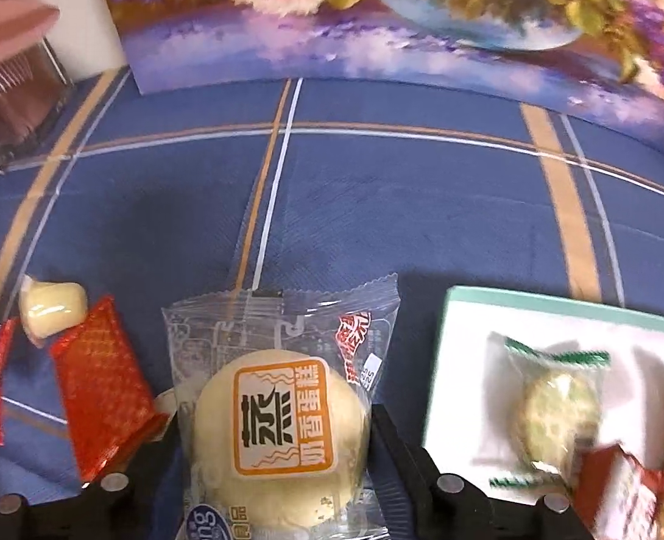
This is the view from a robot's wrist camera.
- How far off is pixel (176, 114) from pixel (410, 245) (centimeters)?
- Approx. 22.7 centimeters
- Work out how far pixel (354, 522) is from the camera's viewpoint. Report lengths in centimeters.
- Approx. 9.0 centimeters
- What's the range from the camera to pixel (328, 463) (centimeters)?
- Approx. 8.7 centimeters
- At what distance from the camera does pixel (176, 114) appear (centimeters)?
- Approx. 28.8 centimeters
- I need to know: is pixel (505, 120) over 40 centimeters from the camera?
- No
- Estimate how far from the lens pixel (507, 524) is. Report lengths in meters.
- Approx. 0.061 meters
